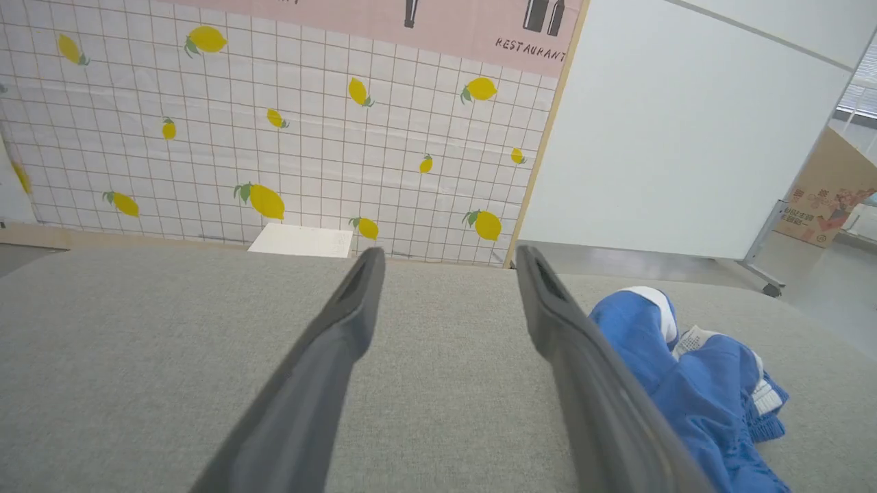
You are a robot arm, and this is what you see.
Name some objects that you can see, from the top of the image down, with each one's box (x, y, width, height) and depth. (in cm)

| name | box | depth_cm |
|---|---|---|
| white partition board | [519, 0, 331, 259] | 106.5 |
| blue cloth | [590, 290, 200, 202] | 20.7 |

